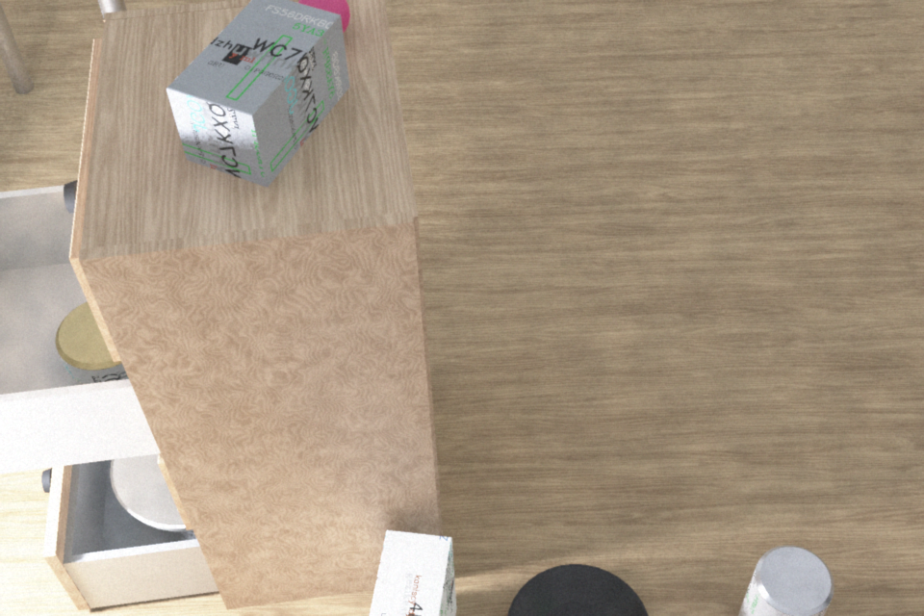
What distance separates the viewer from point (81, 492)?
1.194 m

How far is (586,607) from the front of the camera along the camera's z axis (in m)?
1.199

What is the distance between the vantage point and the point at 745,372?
138.9 cm

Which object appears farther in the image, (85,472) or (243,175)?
(85,472)

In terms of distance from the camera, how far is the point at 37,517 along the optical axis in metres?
1.288

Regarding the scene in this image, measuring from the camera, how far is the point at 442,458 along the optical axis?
1.323m

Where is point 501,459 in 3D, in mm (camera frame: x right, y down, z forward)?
(46, 173, 1320)

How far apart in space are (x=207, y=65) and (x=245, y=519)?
1.494 feet

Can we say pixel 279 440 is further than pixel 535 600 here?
No

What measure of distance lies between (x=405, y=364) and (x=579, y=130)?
0.831m

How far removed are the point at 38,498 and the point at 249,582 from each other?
0.300 m

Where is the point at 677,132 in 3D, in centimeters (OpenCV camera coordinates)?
(31.0, -25.3, 166.1)

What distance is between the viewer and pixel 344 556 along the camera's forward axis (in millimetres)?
1157

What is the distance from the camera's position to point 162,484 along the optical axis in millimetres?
1289

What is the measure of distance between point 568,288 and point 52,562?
27.52 inches

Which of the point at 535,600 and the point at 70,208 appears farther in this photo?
the point at 535,600

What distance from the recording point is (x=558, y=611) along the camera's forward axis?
119.7 cm
